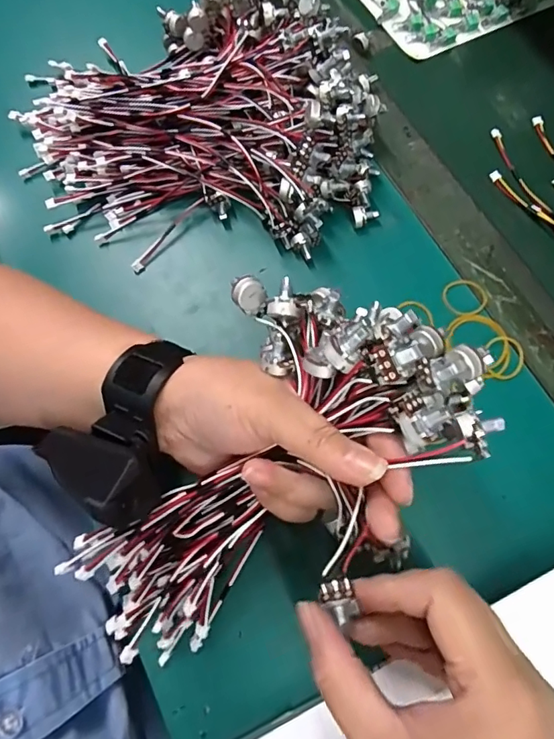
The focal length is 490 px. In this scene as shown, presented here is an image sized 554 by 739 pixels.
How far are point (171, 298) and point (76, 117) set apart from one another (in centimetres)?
15.4

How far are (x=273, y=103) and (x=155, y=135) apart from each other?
92 millimetres

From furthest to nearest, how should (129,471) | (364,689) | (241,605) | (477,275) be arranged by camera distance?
(477,275), (241,605), (129,471), (364,689)

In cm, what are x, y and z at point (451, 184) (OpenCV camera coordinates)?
(14.3, -15.3, 38.1)

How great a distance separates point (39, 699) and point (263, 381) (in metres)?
0.18

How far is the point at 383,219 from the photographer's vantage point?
0.38m

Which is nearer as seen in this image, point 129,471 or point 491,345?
point 129,471

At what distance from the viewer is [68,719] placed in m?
0.26

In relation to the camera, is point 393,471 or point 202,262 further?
point 202,262

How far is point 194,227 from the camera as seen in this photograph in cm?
38.4

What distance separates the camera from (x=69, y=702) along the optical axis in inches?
10.38

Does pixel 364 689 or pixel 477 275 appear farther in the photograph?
pixel 477 275

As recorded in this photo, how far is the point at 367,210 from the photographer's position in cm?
36.2

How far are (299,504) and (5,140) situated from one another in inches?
15.38

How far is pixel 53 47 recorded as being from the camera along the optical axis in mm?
431

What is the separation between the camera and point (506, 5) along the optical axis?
1.391ft

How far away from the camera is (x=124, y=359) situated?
26.5 centimetres

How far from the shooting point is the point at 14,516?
29.9 cm

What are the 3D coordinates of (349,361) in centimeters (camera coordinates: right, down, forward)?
(3.1, -0.5, 20.8)

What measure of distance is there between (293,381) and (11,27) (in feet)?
1.49

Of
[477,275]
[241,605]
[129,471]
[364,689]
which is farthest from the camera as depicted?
[477,275]

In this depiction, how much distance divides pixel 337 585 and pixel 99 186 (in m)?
0.32

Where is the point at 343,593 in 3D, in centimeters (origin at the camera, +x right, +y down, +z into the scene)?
(3.0, 9.7, 22.8)
